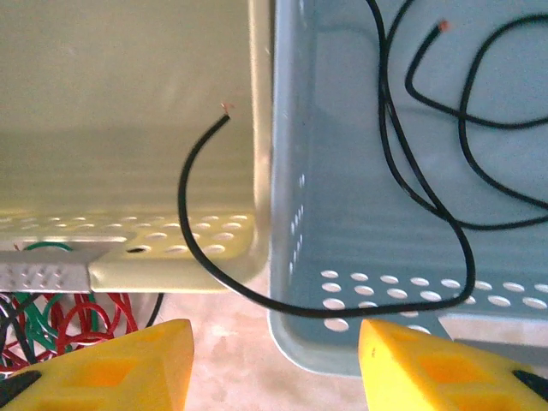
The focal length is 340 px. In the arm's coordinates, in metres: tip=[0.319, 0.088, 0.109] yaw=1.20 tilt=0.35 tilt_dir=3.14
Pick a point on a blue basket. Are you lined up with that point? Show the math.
Blue basket: at (342, 171)
Where the gripper would land: (281, 317)
Error right in the picture ≈ 0.023 m
Error up in the picture ≈ 0.045 m
Picture right, in the arm's axes = (cos(yaw), sin(yaw)) = (cos(1.20), sin(1.20)) = (0.362, 0.932)
Picture up, in the arm's axes = (-sin(yaw), cos(yaw)) = (-0.932, 0.362)
Move = error right × picture right + error up × picture up = 0.023 × (0.362, 0.932) + 0.045 × (-0.932, 0.362) = (-0.034, 0.038) m
New position = tip + move = (0.319, 0.088) + (-0.034, 0.038) = (0.285, 0.126) m
Length of the move = √((-0.034)² + 0.038²) = 0.051 m
Lined up (within 0.02 m)? 0.051 ≥ 0.02, so no
